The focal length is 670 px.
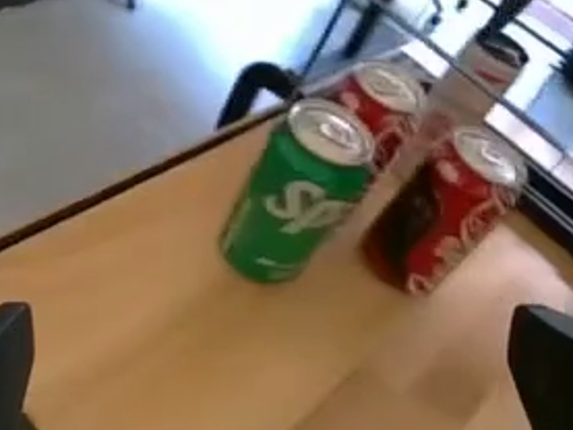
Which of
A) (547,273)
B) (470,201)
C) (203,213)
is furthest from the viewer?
(547,273)

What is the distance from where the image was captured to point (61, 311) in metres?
0.389

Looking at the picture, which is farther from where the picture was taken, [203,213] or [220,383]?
[203,213]

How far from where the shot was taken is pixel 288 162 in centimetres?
39.2

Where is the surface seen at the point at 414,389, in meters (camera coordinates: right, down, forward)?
(0.096, 0.133, 0.525)

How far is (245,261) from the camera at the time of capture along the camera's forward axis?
45.3 centimetres

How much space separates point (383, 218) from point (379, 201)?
0.080 metres

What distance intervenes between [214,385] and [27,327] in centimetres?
31.3

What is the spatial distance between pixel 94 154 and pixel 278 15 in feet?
3.846

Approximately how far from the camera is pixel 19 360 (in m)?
0.095

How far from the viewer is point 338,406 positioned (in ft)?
1.591

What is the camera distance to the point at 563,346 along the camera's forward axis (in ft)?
0.318

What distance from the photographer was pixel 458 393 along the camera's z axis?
54.1 cm

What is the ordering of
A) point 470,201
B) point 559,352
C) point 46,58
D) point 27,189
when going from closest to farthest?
1. point 559,352
2. point 470,201
3. point 27,189
4. point 46,58

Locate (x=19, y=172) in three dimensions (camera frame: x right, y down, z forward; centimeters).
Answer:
(-64.6, -10.3, 155.3)

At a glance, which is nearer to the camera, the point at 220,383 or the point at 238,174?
the point at 220,383

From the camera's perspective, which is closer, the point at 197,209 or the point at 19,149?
the point at 197,209

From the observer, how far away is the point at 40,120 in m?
1.692

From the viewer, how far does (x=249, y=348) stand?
1.408 feet

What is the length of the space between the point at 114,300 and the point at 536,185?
537mm

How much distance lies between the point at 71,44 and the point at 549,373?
205.2 cm

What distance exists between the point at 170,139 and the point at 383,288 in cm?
143.1

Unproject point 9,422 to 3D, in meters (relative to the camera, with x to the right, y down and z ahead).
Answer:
(-0.040, 0.030, 0.092)
